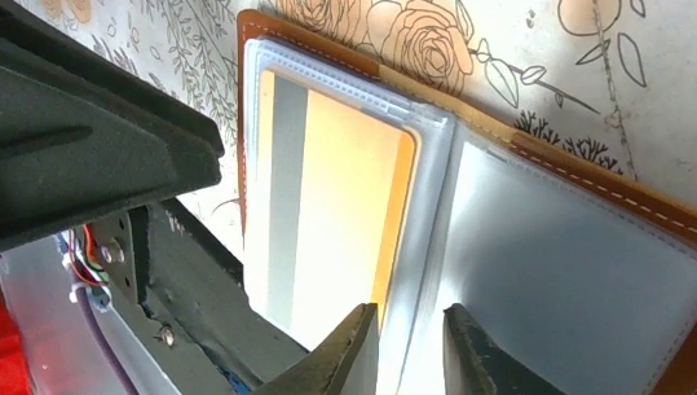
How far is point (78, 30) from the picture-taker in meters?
0.298

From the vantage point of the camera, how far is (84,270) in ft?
1.304

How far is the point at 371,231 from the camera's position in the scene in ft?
0.502

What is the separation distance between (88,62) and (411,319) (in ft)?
0.401

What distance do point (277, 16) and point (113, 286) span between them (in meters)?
0.249

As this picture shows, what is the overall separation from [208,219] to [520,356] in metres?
0.158

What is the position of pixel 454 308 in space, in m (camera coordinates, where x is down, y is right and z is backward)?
(0.027, 0.026, -0.131)

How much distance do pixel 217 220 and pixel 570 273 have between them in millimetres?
163

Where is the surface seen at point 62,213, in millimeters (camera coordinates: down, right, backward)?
(5, -79, -165)

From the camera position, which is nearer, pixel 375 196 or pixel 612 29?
pixel 612 29

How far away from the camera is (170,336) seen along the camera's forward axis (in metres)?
0.307

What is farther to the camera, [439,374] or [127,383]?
[127,383]

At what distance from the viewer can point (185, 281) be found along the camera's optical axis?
28.7cm

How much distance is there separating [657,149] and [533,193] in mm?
27

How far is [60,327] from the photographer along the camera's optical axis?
53.4cm

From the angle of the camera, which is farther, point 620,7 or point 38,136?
point 38,136

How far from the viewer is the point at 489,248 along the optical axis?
0.130 m

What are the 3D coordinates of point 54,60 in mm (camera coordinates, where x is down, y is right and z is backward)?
(-39, -83, -174)

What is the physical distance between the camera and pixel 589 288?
113mm

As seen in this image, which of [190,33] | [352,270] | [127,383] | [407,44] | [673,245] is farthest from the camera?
[127,383]

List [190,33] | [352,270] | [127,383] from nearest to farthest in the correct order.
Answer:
1. [352,270]
2. [190,33]
3. [127,383]

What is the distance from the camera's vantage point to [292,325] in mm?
197
